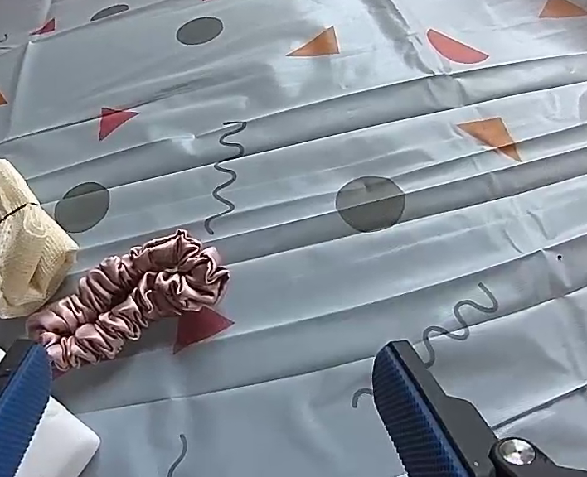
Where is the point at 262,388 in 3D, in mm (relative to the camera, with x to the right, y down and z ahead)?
(-11, 57, 187)

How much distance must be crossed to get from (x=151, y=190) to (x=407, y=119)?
0.433 feet

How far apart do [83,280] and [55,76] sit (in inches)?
6.82

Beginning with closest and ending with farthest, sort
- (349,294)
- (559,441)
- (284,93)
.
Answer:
(559,441) → (349,294) → (284,93)

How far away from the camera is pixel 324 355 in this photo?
0.192m

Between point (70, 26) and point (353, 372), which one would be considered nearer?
point (353, 372)

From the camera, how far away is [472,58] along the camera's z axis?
26.5cm

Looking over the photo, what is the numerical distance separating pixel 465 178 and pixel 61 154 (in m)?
0.212

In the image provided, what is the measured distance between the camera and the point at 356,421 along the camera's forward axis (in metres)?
0.177

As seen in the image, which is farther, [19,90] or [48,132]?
[19,90]

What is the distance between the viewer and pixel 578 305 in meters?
0.189

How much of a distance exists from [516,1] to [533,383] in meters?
0.240

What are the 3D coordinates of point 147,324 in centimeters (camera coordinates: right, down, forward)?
(-5.8, 3.5, 20.0)

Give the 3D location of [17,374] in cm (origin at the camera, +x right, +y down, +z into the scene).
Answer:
(-5.6, 2.9, 9.2)

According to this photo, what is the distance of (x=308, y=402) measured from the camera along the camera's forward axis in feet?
0.599

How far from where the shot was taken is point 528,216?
0.696 ft

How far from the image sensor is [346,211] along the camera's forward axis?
0.224 meters

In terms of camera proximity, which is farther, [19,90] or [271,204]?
[19,90]

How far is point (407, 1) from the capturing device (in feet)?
0.966

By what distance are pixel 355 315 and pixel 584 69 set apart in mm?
203

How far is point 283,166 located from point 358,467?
138 millimetres

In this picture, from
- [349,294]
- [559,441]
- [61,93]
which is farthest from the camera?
[61,93]

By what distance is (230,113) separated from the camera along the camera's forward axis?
0.860ft
